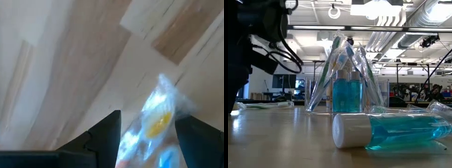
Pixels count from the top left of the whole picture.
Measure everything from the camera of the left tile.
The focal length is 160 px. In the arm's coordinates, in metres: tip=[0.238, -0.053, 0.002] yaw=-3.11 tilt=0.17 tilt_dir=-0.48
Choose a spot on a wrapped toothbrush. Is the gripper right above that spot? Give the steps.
Wrapped toothbrush: at (161, 106)
Where the gripper would land: (148, 113)
Error right in the image ≈ 0.009 m
Error up in the image ≈ 0.006 m
Image right, in the arm's axes = (cos(yaw), sin(yaw)) = (cos(-3.11), sin(-3.11)) = (-1.000, -0.032)
Image up, in the arm's axes = (-sin(yaw), cos(yaw)) = (0.032, -1.000)
Move = error right · image right + error up · image up = 0.009 · (-1.000, -0.032) + 0.006 · (0.032, -1.000) = (-0.009, -0.006) m
New position = tip + move = (0.238, -0.053) + (-0.009, -0.006) = (0.229, -0.059) m
Distance to move = √((-0.009)² + (-0.006)²) = 0.011 m
Lined up (within 0.02 m)? 0.011 < 0.02, so yes
